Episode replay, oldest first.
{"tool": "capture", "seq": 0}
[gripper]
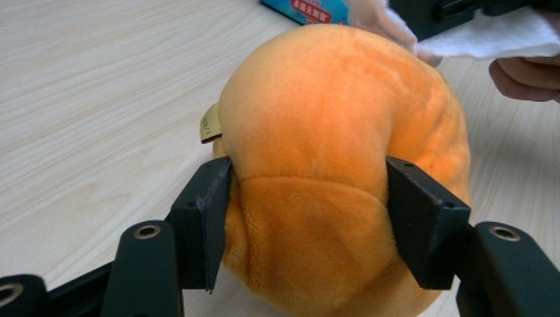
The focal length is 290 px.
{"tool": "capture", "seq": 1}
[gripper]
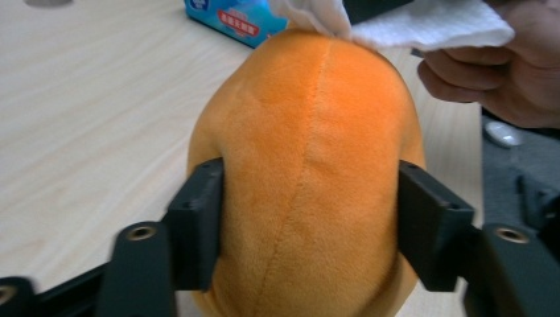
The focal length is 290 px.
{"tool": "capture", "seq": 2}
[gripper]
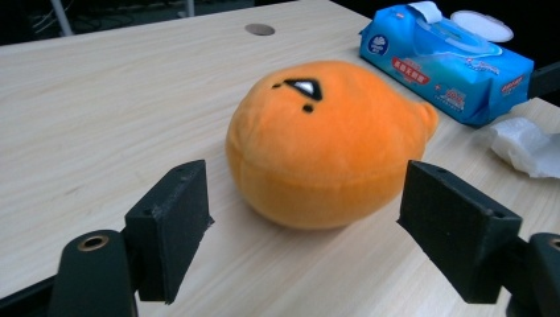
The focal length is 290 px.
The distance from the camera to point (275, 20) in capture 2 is 49.9 cm.
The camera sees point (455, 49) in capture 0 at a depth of 12.1 cm.
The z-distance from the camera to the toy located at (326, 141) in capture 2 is 15.0 cm.
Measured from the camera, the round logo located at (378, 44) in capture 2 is 40.3 cm away.
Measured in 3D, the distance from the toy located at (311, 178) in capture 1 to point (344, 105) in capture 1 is 2.4 cm.
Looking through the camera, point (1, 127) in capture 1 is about 20.5 cm away.
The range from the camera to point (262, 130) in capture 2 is 15.4 cm.
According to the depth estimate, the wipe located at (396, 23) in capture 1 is 10.8 cm from the camera.
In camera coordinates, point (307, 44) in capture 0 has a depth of 9.3 cm.
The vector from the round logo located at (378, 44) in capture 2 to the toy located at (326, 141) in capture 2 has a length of 31.7 cm.
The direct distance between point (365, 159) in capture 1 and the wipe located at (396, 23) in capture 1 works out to 6.2 cm.
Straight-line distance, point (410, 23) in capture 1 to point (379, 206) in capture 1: 7.3 cm.
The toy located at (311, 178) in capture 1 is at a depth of 7.6 cm.
